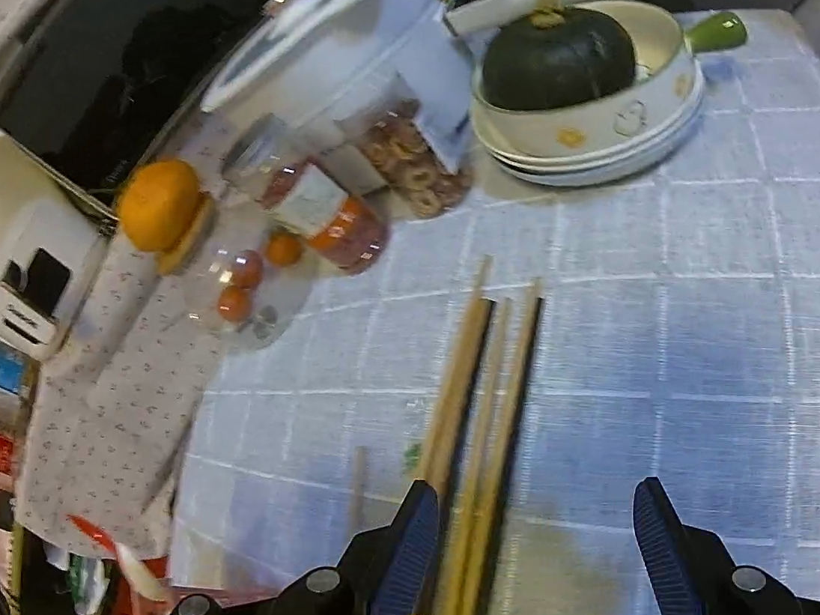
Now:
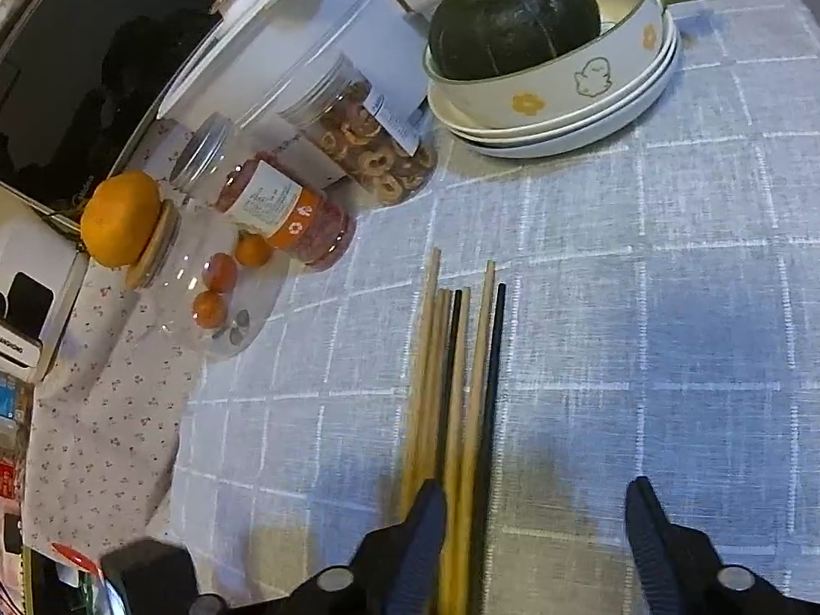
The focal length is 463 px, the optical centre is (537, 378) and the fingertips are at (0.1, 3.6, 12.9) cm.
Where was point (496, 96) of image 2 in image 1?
[541, 128]
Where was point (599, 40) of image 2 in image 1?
[638, 85]
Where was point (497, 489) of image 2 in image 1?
[524, 483]
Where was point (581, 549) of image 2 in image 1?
[599, 538]
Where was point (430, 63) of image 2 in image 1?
[479, 90]
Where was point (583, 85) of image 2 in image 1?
[620, 125]
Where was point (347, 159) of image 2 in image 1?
[391, 171]
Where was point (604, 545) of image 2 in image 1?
[621, 535]
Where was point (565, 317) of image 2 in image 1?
[592, 331]
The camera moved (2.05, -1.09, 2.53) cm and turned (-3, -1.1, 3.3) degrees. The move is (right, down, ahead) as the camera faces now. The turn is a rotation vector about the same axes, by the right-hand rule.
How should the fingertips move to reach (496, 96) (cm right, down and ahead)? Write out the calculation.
In image 1: (541, 128)
Lens distortion: too large to triangulate
Depth ~ 21.4 cm
Right of the camera ~ -2.2 cm
Down from the camera ~ -15.1 cm
Offset = (right, down, depth) - fingertips = (-2.2, -15.1, 21.4) - (0.1, 3.6, 12.9) = (-2.3, -18.7, 8.5) cm
Between the fingers? no
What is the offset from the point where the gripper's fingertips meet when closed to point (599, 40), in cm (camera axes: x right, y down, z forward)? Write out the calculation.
In image 1: (638, 85)
Lens distortion: too large to triangulate
Depth ~ 18.4 cm
Right of the camera ~ 3.1 cm
Down from the camera ~ -16.9 cm
Offset = (right, down, depth) - fingertips = (3.1, -16.9, 18.4) - (0.1, 3.6, 12.9) = (3.0, -20.5, 5.5) cm
Between the fingers? no
